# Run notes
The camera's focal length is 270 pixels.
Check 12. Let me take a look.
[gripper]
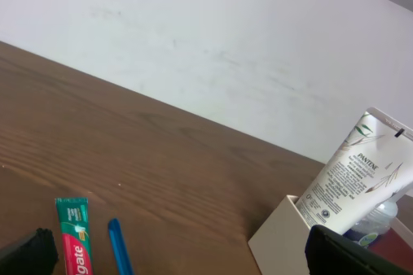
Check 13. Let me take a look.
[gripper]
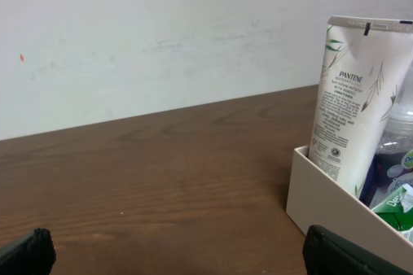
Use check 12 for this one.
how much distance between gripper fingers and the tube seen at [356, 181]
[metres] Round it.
0.24
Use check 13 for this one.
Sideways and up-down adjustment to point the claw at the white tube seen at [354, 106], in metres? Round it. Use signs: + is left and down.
-0.14, -0.01
